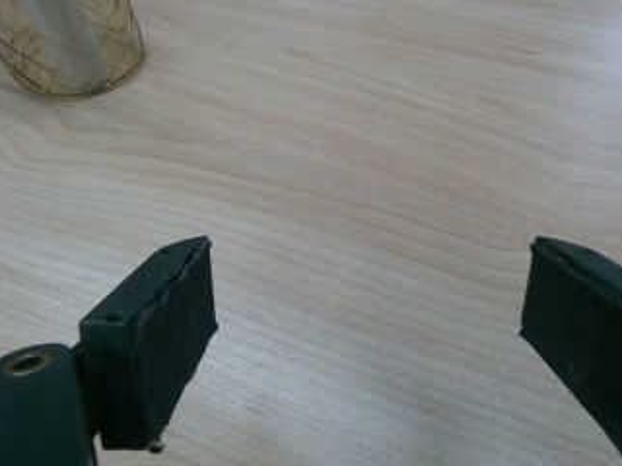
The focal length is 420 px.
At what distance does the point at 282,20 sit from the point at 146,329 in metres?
0.260

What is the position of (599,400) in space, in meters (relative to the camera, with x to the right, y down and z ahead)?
(0.051, 0.029, 0.071)

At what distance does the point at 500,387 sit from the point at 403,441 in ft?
0.125

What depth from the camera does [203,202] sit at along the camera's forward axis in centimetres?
18.8

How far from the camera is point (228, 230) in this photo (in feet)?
0.586

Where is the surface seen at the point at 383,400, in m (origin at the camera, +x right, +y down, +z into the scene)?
(0.024, 0.055, 0.137)

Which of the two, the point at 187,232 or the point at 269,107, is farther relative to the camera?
the point at 269,107

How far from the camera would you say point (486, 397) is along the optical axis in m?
0.137

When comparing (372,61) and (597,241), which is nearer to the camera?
(597,241)

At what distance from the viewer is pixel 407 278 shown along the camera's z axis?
16.3 cm

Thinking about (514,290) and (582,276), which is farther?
(514,290)

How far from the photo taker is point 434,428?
0.132 m

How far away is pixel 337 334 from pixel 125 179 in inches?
4.77

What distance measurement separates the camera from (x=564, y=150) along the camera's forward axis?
202mm

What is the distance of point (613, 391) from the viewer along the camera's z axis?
2.66 inches

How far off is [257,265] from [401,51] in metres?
0.168

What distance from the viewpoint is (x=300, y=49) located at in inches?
10.07
